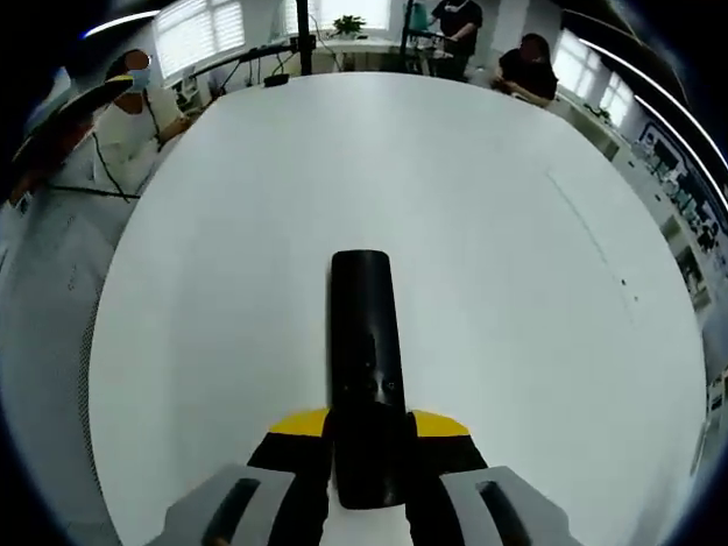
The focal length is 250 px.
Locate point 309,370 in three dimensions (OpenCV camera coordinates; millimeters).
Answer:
(-33, 58, 135)

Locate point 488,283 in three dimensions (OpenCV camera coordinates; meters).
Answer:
(0.094, 0.007, 0.169)

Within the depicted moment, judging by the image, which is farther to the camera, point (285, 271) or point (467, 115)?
point (467, 115)

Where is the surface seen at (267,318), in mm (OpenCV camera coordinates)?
(-64, 29, 151)

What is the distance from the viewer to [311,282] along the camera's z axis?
166 mm

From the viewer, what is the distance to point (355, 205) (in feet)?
0.675

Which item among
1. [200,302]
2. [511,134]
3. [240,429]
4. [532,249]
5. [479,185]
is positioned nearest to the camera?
[240,429]

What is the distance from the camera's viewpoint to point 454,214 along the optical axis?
0.205 metres

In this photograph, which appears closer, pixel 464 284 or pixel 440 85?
pixel 464 284

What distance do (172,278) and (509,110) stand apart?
0.725 metres

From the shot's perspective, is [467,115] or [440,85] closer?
[467,115]

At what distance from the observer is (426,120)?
1.041ft

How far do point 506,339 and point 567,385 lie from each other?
0.073 meters

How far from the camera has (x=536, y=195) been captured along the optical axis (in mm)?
238

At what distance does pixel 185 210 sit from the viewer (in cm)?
20.8

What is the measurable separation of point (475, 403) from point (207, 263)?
0.222 m

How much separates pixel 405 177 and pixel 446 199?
0.047 metres

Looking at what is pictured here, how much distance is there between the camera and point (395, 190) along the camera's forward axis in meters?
0.218

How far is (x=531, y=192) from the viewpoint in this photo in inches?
9.41

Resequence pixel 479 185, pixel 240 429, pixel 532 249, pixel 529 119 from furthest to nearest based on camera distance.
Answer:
pixel 529 119
pixel 479 185
pixel 532 249
pixel 240 429

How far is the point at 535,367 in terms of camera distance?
5.31 inches

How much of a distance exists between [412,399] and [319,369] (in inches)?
2.28

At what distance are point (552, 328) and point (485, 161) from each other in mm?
219
